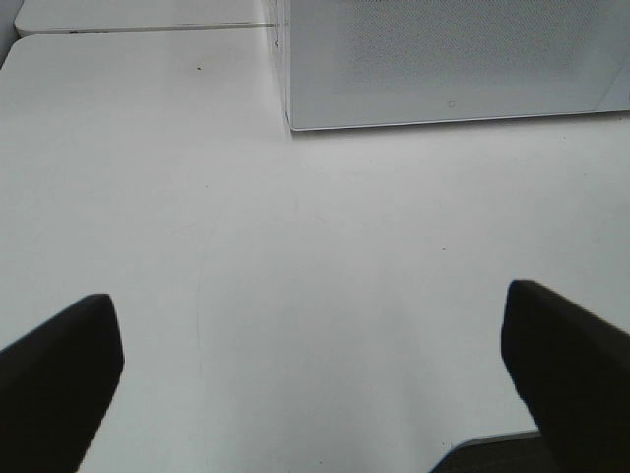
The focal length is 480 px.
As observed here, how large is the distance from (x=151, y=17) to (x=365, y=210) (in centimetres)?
47.2

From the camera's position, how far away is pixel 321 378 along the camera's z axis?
36.8 centimetres

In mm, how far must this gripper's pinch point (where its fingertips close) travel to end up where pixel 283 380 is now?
263

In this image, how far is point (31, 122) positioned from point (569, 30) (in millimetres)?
580

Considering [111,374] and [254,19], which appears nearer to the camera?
[111,374]

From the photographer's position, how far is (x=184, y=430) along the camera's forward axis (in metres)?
0.342

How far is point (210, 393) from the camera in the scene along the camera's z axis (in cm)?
35.9

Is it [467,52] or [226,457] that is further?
[467,52]

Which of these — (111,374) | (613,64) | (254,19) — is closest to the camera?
(111,374)

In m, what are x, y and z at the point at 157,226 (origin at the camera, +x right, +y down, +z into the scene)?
(-0.147, 0.011, 0.462)

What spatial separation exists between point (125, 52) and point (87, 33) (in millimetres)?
83

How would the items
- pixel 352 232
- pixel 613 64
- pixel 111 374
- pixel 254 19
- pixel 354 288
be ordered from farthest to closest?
pixel 254 19 → pixel 613 64 → pixel 352 232 → pixel 354 288 → pixel 111 374

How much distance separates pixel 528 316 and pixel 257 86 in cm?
55.1

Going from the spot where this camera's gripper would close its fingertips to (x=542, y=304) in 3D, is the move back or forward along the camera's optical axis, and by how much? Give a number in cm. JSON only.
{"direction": "back", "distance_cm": 1.9}

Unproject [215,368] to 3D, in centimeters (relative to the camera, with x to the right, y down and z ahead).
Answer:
(-7.5, 11.6, 37.1)

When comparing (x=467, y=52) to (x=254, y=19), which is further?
(x=254, y=19)

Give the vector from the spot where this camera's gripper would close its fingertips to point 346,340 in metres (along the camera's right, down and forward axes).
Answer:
(0.026, 0.069, 0.268)

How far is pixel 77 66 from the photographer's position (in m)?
0.633

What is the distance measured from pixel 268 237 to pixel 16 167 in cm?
28.1

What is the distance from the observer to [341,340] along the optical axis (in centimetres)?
38.9

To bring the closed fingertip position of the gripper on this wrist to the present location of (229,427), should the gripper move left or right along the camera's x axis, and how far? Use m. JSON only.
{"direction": "left", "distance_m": 0.058}

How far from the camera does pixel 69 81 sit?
61.2cm

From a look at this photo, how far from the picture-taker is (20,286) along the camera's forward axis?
416 millimetres

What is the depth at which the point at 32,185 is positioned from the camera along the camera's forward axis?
493 mm

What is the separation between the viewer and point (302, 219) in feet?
1.547

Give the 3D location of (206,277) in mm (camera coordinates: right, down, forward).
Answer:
(-93, 54, 425)

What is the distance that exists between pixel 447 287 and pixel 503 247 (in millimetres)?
74
